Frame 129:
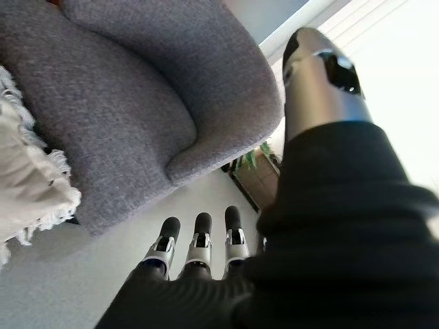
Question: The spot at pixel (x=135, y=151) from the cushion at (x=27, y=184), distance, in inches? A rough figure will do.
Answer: about 9 inches

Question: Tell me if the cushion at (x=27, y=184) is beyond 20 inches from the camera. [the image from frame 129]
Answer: no

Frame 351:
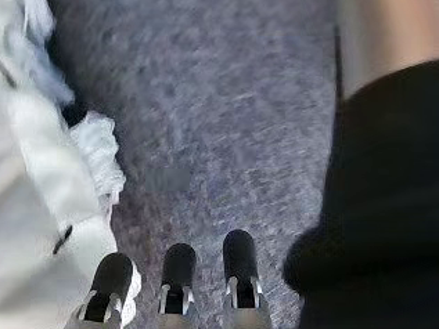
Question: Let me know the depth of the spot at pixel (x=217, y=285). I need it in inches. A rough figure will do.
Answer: about 10 inches

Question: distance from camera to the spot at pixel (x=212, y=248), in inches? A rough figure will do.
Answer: about 10 inches

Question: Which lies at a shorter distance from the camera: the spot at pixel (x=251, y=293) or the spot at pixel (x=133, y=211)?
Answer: the spot at pixel (x=251, y=293)

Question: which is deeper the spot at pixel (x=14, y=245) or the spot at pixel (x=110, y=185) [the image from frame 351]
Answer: the spot at pixel (x=110, y=185)

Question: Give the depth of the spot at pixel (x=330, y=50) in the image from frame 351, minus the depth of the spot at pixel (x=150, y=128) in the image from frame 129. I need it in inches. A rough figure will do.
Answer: -8 inches

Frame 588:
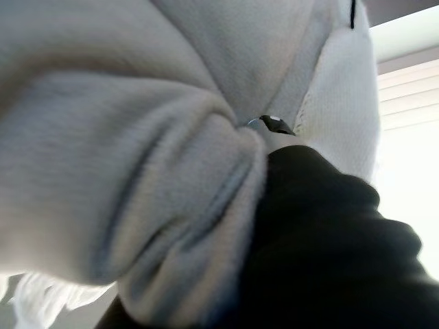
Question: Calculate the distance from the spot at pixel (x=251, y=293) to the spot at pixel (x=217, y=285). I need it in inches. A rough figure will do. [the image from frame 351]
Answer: about 5 inches

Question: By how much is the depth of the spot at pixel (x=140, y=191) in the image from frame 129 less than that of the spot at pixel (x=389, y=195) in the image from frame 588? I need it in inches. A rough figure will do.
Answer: 32 inches

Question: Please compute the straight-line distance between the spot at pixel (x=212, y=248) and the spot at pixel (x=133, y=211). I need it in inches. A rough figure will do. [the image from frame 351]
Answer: about 2 inches

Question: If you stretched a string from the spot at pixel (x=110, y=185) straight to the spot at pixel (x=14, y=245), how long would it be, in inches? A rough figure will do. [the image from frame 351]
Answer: about 3 inches

